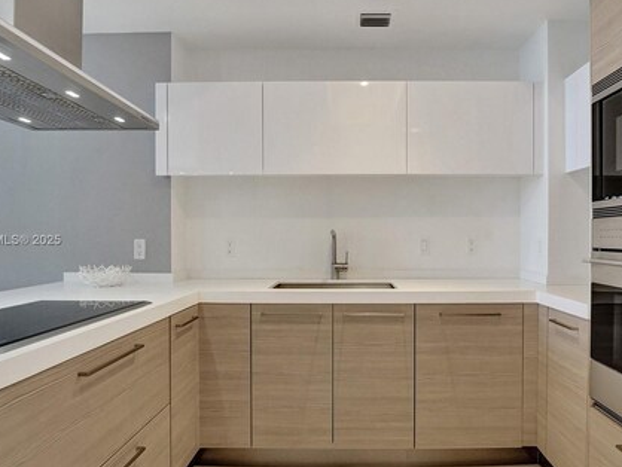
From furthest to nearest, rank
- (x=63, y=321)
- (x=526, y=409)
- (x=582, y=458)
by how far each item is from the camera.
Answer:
1. (x=526, y=409)
2. (x=582, y=458)
3. (x=63, y=321)

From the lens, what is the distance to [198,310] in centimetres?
245

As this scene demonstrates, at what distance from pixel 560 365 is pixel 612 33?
1365 mm

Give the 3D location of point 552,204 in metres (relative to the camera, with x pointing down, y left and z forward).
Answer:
(-0.16, -1.32, 2.56)

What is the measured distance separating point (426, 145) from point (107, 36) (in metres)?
1.92

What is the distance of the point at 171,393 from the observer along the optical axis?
211 cm

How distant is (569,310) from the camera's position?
200 cm

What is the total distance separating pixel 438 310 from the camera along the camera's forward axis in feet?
7.71

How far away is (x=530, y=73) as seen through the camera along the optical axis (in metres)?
2.79

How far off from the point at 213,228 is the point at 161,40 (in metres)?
1.12

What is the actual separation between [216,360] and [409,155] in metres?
1.49

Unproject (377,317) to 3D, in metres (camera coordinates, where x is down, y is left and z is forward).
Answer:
(0.42, -0.33, 2.38)

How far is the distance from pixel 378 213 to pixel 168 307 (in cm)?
146

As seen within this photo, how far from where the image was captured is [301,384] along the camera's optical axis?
240 centimetres

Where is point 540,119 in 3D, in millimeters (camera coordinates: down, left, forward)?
(-630, -1278, 2614)

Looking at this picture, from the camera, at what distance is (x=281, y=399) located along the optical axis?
2413mm

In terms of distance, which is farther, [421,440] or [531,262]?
[531,262]

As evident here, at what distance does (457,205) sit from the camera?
2.98 metres

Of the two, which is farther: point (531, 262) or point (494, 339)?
point (531, 262)

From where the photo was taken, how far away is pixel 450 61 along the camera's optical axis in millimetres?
2998

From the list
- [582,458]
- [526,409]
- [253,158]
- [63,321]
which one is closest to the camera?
[63,321]

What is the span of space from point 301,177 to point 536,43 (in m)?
1.57

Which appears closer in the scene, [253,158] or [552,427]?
[552,427]
